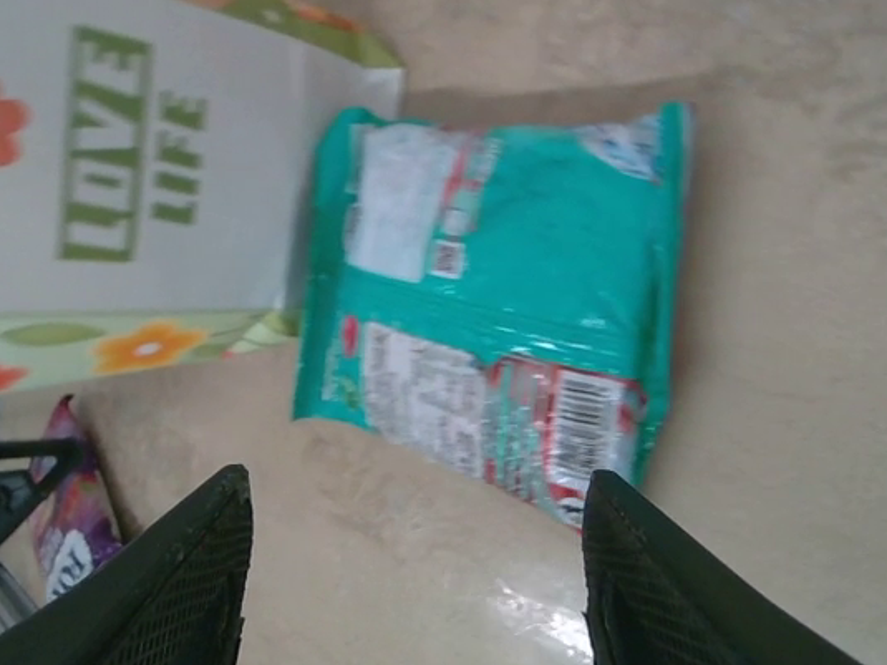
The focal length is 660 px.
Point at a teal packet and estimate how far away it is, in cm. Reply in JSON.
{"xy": [493, 272], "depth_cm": 20.7}
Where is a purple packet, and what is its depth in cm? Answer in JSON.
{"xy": [77, 533], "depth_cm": 46.2}
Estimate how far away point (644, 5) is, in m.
0.211
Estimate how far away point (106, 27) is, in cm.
20.7
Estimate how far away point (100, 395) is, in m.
0.511
